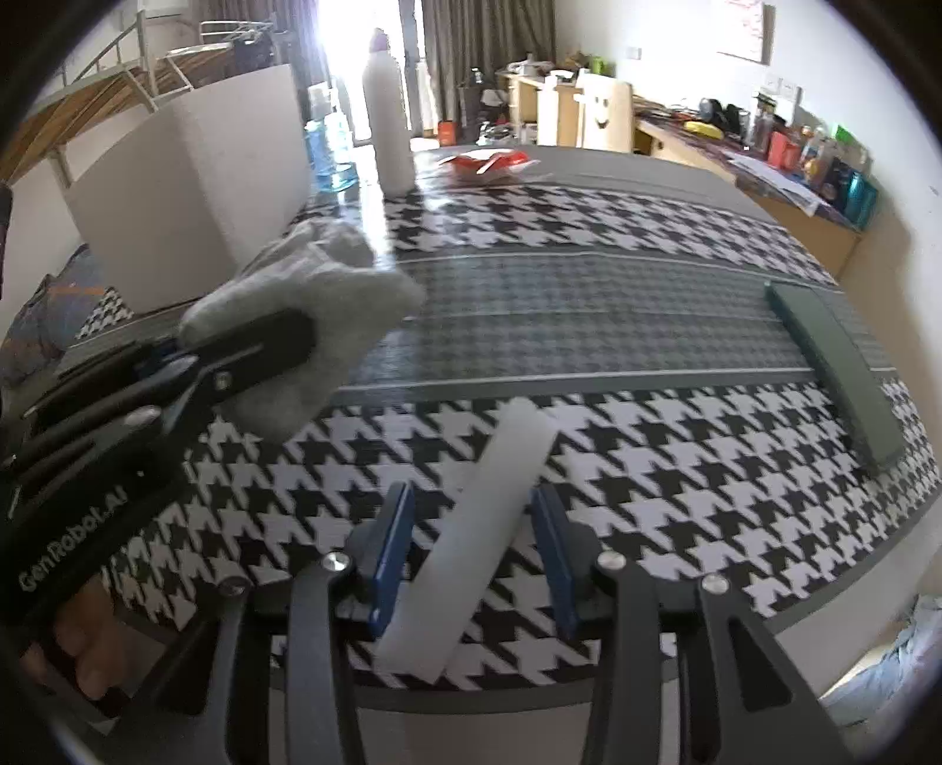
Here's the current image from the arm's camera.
Estimate the white foam strip at x=436, y=606's real width, not how big it looks in the image. I need it in metres. Number only. Answer: 0.023
Checking: how far is the white foam strip at x=436, y=606 from my camera right now, in metres? Number only. Answer: 0.106
